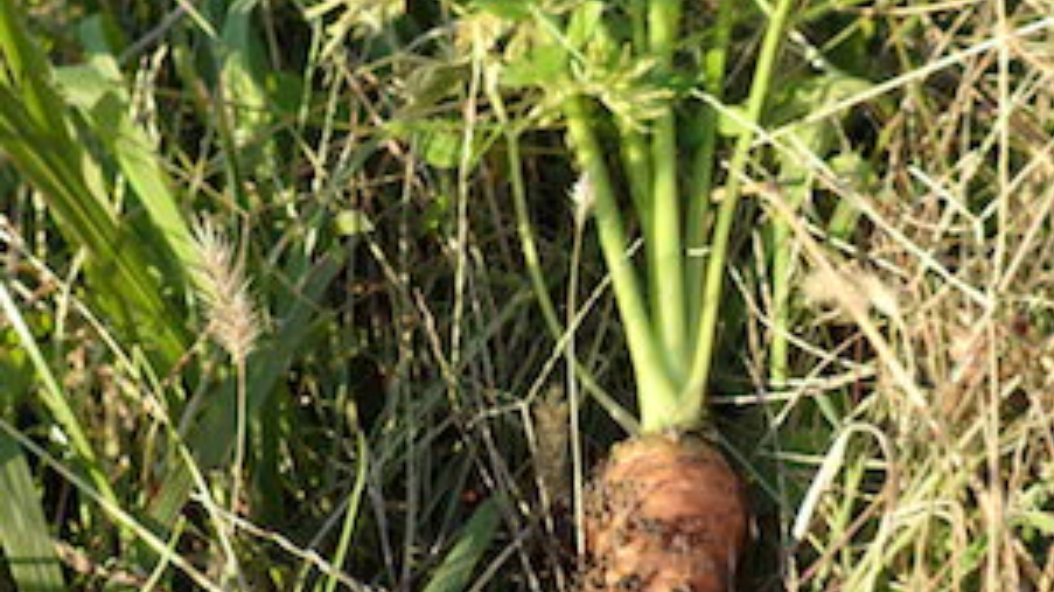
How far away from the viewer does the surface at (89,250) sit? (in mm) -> 655 millimeters.
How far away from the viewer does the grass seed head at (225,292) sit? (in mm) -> 612 millimeters.
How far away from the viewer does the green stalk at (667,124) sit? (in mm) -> 697 millimeters.
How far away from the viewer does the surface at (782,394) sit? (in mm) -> 713 millimeters.
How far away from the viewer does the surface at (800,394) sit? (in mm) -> 704 millimeters.
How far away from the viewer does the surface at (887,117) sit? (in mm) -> 755 millimeters.
